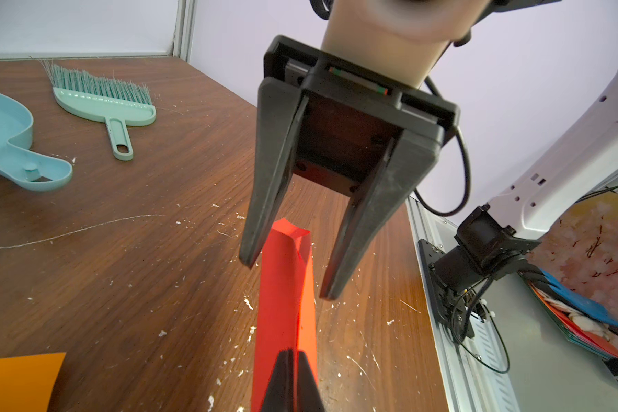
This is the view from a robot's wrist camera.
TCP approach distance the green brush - 31 centimeters.
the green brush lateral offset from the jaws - 26 centimeters left.
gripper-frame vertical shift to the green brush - 8 centimeters up.
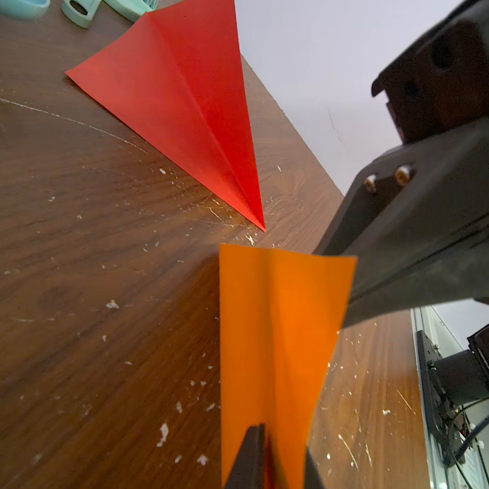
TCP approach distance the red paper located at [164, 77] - 28 centimeters.
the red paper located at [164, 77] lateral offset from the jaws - 11 centimeters left.
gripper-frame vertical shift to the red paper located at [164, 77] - 12 centimeters up.
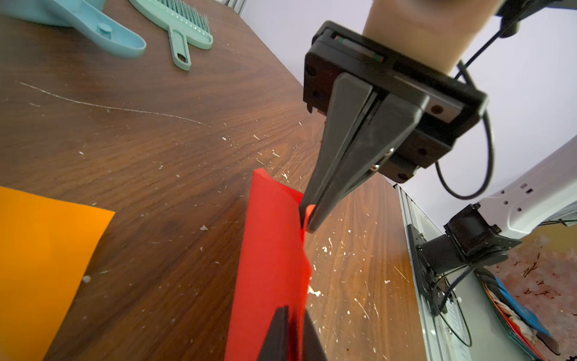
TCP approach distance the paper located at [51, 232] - 3 centimeters.
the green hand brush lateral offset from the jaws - 18 centimeters left.
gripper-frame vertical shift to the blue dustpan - 14 centimeters up.
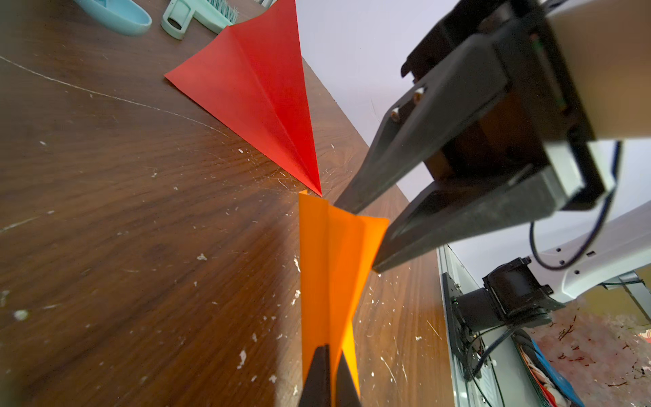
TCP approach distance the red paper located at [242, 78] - 28 centimeters.
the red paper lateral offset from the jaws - 11 centimeters left.
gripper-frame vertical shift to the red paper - 11 centimeters up.
